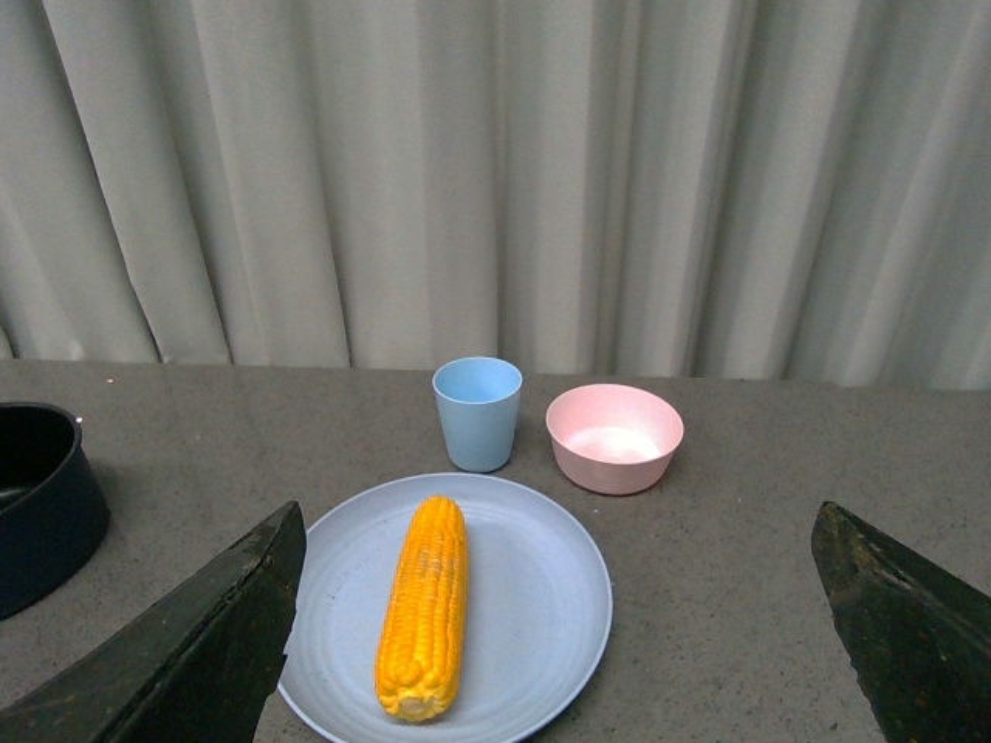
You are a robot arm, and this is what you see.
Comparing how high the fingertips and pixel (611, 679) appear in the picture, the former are higher.
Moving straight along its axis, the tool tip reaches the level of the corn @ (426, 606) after 17 cm.
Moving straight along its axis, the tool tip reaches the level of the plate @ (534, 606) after 21 cm.
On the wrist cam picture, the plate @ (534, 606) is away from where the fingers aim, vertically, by 28 cm down.
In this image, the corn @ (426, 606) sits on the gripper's left.
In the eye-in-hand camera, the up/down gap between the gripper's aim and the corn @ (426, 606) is 23 cm down.
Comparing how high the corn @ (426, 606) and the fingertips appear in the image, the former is lower.
